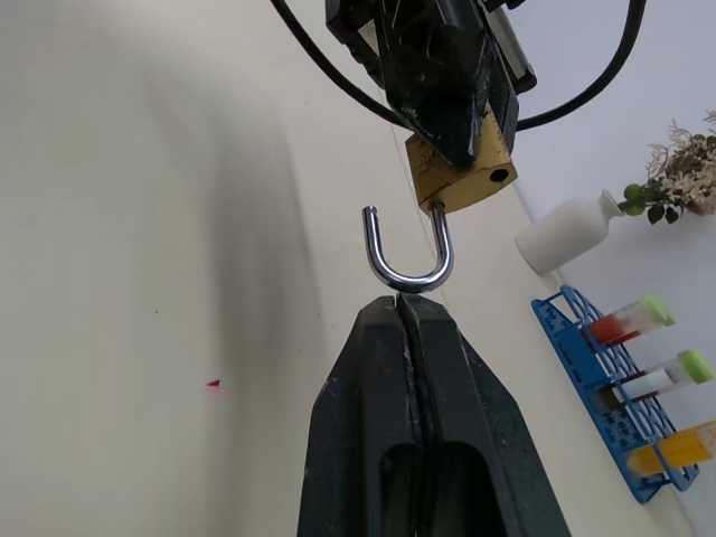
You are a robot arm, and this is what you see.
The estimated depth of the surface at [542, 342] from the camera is 532 mm.
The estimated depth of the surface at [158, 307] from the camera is 195 mm.
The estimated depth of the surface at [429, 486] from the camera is 61 mm.
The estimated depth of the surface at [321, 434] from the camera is 63 mm.
